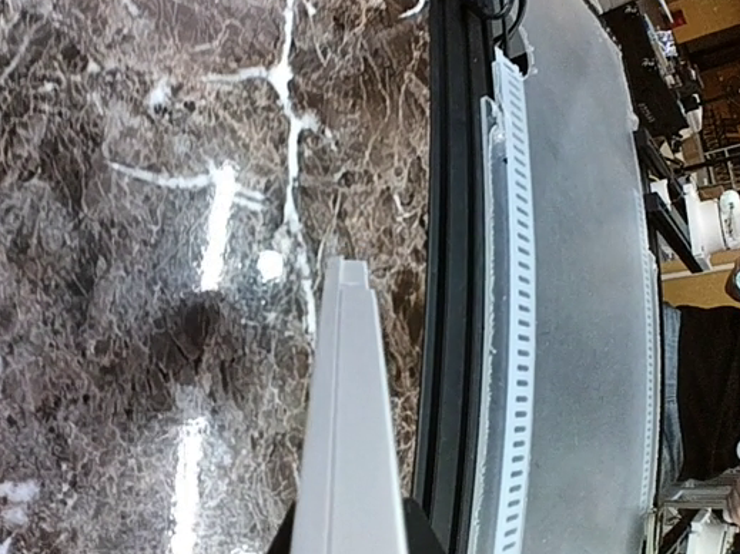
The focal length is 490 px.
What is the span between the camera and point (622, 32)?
2.840m

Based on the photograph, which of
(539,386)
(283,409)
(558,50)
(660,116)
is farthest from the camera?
(660,116)

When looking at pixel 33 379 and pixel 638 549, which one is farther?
pixel 638 549

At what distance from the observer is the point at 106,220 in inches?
6.35

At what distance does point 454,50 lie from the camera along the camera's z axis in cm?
34.3

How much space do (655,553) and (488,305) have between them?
50.3 centimetres

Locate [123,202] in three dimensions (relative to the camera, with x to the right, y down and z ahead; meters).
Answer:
(-0.093, -0.027, 0.167)

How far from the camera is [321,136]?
0.239m

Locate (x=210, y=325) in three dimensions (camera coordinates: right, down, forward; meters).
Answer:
(-0.063, 0.019, 0.186)

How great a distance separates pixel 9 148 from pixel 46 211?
28 mm

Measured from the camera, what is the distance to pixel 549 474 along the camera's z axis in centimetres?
35.3

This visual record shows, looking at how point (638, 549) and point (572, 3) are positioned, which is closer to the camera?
point (638, 549)

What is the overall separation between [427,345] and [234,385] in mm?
121

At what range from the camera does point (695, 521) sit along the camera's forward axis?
0.690 meters

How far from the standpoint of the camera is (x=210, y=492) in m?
0.175

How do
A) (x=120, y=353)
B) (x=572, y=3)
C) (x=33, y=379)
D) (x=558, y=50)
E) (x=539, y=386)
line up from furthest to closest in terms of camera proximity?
1. (x=572, y=3)
2. (x=558, y=50)
3. (x=539, y=386)
4. (x=120, y=353)
5. (x=33, y=379)

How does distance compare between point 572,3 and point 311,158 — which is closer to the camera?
point 311,158

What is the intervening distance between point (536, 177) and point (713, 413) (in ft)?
2.402

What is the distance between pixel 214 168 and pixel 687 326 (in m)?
1.036

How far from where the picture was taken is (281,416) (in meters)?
0.203

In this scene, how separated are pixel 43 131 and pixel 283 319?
12.6 cm

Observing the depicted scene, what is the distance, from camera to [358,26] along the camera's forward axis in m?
0.272

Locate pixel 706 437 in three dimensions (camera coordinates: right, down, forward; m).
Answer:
(0.657, 0.316, 0.766)
